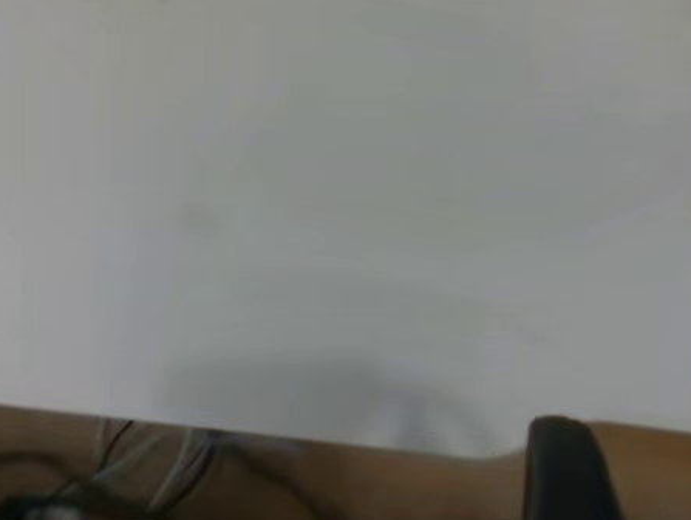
[INFO] more distant of pixel (453, 440) / pixel (0, 471): pixel (0, 471)
[INFO] pixel (376, 266) depth: 47.3 centimeters
[INFO] viewer distance to pixel (493, 234): 47.3 centimeters
[INFO] pixel (51, 271) distance from lens: 48.0 centimeters
[INFO] pixel (254, 41) depth estimate: 49.0 centimeters
[INFO] depth at pixel (433, 58): 48.5 centimeters
